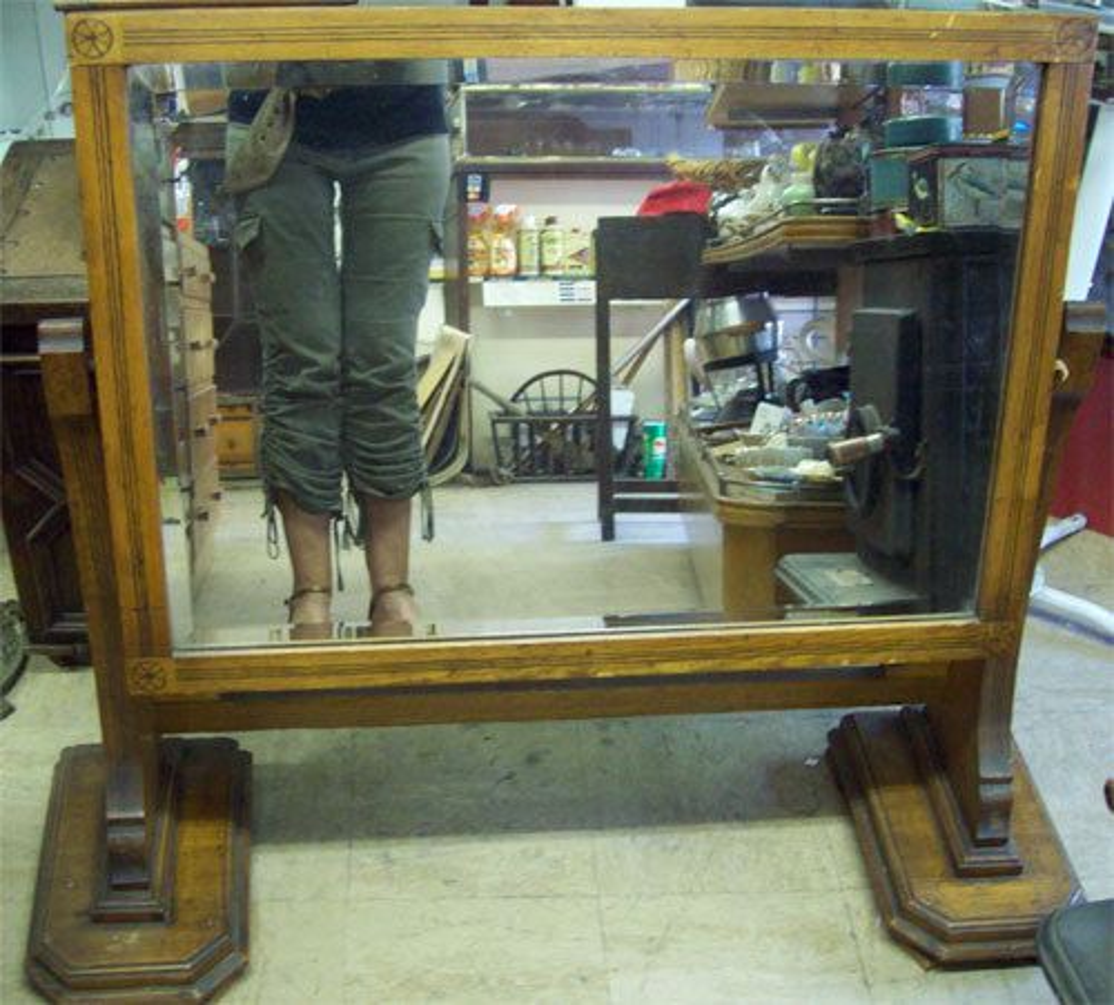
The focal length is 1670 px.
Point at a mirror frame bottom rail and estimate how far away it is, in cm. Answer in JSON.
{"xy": [569, 660], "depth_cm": 167.9}
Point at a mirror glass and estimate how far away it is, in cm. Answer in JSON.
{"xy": [500, 306], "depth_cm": 189.2}
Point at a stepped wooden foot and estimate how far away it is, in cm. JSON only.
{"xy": [930, 854], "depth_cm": 177.0}
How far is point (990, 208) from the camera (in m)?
1.695
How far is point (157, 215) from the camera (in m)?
1.599
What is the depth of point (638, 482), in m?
1.947
